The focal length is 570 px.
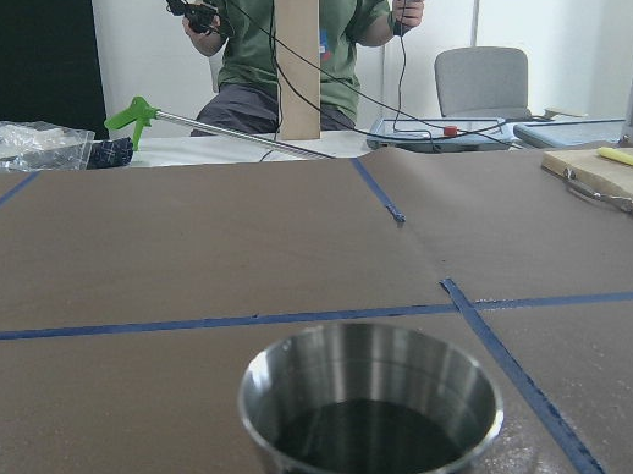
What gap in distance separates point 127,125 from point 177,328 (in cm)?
105.8

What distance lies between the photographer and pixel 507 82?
94.19 inches

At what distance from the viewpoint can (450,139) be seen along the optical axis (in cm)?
116.8

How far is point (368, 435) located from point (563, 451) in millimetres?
160

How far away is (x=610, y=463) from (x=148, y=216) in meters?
0.427

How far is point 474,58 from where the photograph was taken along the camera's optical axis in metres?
2.311

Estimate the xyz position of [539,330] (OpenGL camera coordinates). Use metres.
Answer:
(0.132, -0.056, -0.346)

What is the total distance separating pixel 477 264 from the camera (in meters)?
0.433

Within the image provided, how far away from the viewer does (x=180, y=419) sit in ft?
0.894

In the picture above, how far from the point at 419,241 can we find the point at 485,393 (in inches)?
14.34

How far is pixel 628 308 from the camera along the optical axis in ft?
1.210

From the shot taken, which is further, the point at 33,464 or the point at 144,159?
the point at 144,159

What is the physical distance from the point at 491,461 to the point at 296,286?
18.8 cm

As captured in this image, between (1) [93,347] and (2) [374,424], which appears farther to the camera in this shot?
(1) [93,347]

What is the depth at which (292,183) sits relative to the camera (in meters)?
0.640

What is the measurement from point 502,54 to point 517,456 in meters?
2.370

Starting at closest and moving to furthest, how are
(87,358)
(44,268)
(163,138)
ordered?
(87,358), (44,268), (163,138)

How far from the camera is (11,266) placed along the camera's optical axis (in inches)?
17.23

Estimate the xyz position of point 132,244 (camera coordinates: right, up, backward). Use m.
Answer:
(-0.157, -0.007, -0.478)

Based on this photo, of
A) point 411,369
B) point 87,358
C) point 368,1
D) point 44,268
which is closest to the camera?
point 411,369

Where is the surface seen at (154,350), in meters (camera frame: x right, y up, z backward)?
(-0.094, -0.066, -0.329)

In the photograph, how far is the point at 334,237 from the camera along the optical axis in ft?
1.596

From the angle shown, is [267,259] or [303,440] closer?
[303,440]
